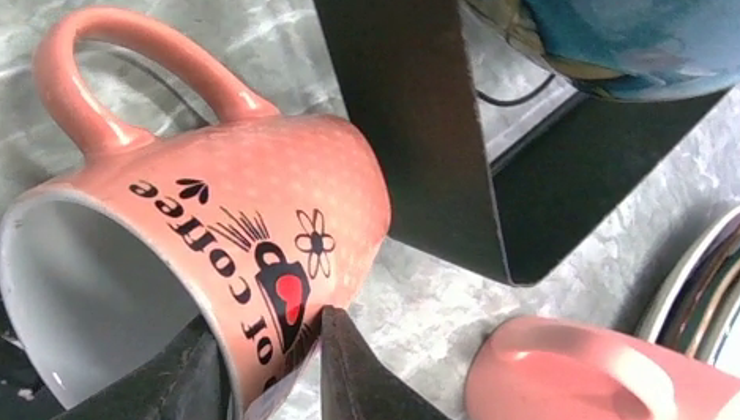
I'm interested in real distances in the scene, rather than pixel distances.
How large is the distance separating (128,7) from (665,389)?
0.21 metres

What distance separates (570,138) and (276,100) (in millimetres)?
111

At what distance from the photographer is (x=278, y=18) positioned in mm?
204

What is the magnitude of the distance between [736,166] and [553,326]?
10.49 inches

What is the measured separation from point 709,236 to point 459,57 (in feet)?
1.03

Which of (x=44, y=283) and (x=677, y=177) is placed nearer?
(x=44, y=283)

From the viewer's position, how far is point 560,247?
21.3cm

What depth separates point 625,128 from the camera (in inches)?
10.04

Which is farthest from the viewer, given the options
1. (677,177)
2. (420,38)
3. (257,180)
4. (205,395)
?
(677,177)

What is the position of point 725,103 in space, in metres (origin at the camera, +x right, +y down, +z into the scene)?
(0.216, -0.065, 0.445)

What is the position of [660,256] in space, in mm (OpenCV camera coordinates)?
(178, 29, 442)

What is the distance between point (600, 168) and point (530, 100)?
4.6 centimetres

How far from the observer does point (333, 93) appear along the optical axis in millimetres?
226

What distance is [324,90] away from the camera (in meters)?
0.22

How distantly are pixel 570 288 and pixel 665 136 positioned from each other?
14.3 cm

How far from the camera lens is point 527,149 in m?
0.26

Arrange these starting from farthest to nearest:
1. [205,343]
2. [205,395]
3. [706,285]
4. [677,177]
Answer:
[677,177], [706,285], [205,343], [205,395]

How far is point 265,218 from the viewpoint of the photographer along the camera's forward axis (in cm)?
13.5

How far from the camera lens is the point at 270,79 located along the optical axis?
0.21 metres

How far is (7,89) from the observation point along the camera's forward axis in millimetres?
156

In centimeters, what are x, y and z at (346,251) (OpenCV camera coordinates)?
(-0.6, 0.9, 15.2)

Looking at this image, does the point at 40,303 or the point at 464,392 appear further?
the point at 464,392

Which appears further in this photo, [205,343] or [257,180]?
[257,180]
